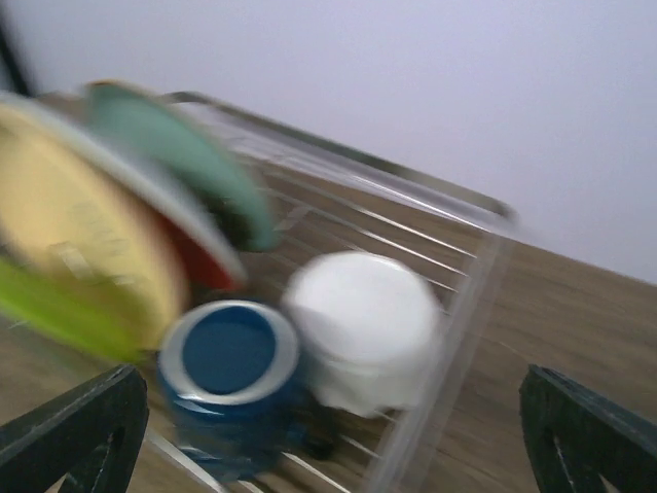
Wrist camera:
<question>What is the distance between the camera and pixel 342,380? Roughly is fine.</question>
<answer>28 centimetres</answer>
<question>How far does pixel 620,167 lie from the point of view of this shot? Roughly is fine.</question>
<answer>40 centimetres</answer>
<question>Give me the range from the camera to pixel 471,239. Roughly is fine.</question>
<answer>49 centimetres</answer>
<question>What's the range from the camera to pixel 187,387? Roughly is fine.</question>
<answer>21 centimetres</answer>
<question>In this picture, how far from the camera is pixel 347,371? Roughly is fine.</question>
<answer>27 centimetres</answer>
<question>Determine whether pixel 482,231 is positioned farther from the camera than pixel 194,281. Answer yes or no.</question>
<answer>Yes</answer>
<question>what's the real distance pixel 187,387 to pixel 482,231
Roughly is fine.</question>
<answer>41 centimetres</answer>
